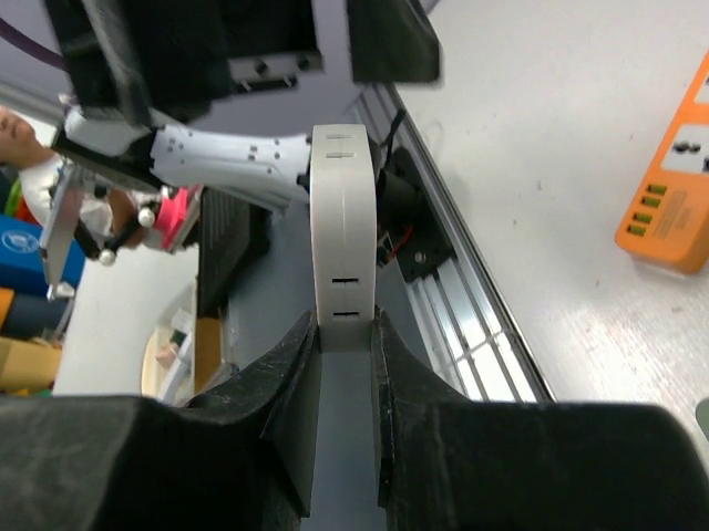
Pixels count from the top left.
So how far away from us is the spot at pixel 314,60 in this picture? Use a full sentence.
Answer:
The spot at pixel 314,60 lies at roughly 20.5 cm from the camera.
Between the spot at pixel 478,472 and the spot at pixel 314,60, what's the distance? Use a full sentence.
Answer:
The real-world distance between the spot at pixel 478,472 and the spot at pixel 314,60 is approximately 21.0 cm.
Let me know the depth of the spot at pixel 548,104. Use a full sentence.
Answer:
Judging by eye, the spot at pixel 548,104 is 43.4 cm from the camera.
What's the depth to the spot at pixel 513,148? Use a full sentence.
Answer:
The camera sees the spot at pixel 513,148 at a depth of 45.3 cm.
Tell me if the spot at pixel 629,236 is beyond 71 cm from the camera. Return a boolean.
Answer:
false
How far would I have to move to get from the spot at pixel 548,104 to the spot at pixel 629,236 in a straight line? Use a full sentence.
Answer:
The 3D distance between the spot at pixel 548,104 and the spot at pixel 629,236 comes to 18.9 cm.
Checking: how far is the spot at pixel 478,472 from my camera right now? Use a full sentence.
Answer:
The spot at pixel 478,472 has a depth from the camera of 3.0 cm.
